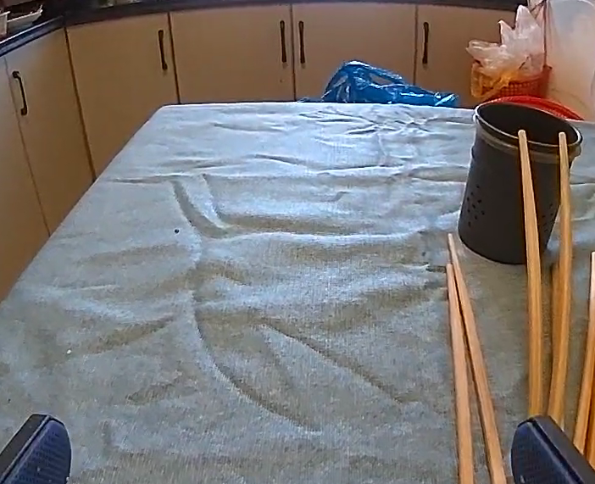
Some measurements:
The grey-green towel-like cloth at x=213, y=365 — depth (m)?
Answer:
about 0.288 meters
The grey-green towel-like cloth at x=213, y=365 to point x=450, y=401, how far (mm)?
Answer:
about 133 millimeters
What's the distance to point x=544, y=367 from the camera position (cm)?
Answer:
about 27.9 centimeters
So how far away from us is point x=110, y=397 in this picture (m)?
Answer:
about 0.264 meters
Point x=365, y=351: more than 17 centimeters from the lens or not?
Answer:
yes
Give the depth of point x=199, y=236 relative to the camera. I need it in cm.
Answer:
about 40.3 centimeters
